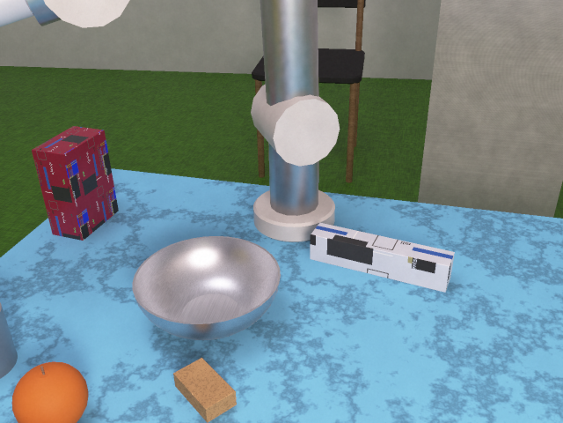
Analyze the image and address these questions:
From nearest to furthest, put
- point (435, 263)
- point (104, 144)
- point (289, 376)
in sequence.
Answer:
1. point (289, 376)
2. point (435, 263)
3. point (104, 144)

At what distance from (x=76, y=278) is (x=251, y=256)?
265 millimetres

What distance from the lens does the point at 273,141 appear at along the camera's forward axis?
84.5cm

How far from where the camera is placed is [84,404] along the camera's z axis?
2.005 ft

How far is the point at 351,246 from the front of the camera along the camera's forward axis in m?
0.845

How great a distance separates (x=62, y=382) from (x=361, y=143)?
2.383 m

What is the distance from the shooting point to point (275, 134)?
0.835 m

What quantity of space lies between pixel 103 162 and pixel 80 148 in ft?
0.216

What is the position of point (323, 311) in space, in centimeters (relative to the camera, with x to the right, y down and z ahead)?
(5.6, 13.5, 78.3)

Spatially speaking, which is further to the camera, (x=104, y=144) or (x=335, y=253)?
(x=104, y=144)

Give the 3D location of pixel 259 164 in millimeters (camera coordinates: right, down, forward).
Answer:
(-97, -203, 2501)

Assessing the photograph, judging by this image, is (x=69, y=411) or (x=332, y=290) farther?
(x=332, y=290)

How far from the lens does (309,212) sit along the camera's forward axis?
943mm

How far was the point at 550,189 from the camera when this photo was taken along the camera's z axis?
1.859 meters

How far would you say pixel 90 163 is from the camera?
3.054ft

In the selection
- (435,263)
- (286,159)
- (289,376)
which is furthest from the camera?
(286,159)

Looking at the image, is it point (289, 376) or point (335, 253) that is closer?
point (289, 376)

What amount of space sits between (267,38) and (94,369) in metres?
0.490

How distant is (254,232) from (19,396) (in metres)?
0.461

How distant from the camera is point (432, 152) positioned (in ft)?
6.243

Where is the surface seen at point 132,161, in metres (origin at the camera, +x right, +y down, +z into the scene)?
(-0.691, -0.230, 2.693)

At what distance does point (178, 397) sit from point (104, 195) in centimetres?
44.0

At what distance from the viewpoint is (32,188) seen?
97.48 inches
